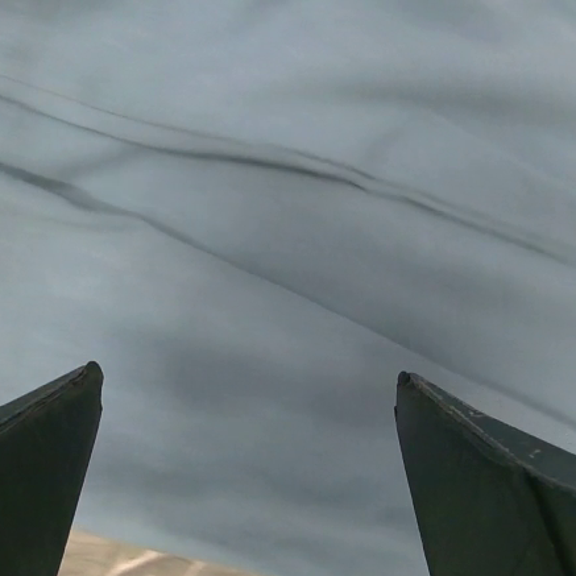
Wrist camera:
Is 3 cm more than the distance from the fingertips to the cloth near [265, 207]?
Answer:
No.
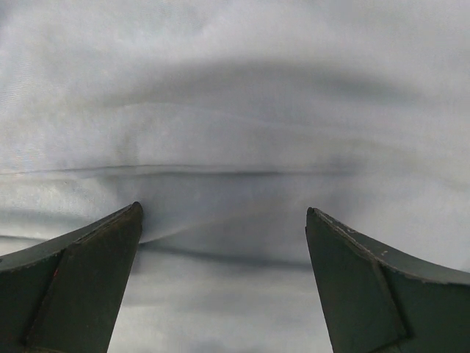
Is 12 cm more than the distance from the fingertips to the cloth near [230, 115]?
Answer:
Yes.
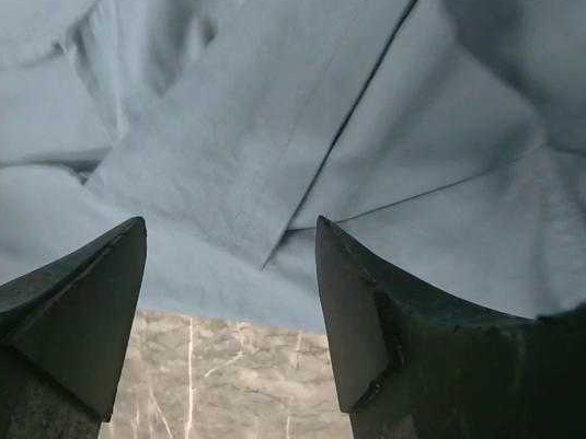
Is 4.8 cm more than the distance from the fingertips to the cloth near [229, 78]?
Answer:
No.
